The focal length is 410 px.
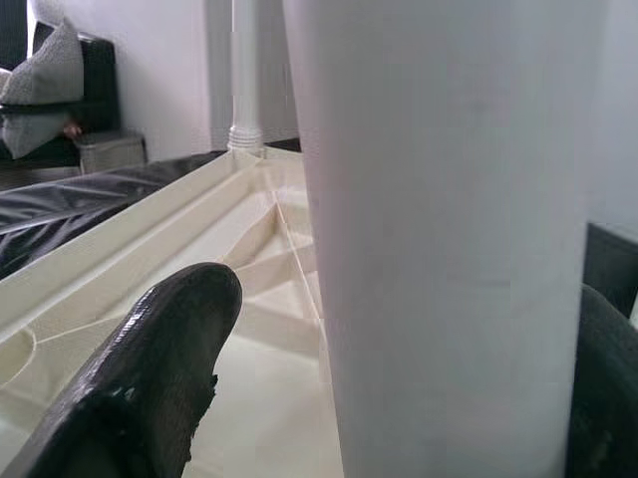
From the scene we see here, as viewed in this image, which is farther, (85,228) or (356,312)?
(85,228)

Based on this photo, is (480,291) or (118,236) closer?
(480,291)

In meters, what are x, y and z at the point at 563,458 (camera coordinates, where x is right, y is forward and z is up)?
(0.039, 0.063, -0.035)

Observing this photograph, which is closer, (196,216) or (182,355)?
(182,355)

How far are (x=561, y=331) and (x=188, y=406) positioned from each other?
60 mm

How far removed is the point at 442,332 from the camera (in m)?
0.052

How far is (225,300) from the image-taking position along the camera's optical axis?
91 millimetres

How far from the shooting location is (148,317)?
6.8 cm

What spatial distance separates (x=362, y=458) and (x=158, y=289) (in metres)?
0.049

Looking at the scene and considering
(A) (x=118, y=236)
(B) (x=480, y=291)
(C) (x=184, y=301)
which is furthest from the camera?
(A) (x=118, y=236)

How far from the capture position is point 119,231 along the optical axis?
364 millimetres

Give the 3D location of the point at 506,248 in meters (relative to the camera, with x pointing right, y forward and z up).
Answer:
(0.024, 0.050, -0.002)

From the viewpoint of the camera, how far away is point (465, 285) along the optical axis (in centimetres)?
5.1

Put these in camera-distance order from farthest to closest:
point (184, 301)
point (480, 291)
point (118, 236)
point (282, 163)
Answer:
point (282, 163) → point (118, 236) → point (184, 301) → point (480, 291)

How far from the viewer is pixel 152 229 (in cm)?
39.7

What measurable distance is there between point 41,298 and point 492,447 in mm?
318

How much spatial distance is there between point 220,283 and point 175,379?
0.090 feet

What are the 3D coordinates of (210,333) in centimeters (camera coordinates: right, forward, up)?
(-2.1, 8.1, -2.0)

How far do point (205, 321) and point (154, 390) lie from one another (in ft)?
0.067

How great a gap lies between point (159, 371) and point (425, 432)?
0.133 ft

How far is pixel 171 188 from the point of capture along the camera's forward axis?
0.437m

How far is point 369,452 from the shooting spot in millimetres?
64

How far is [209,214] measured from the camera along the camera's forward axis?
446 mm
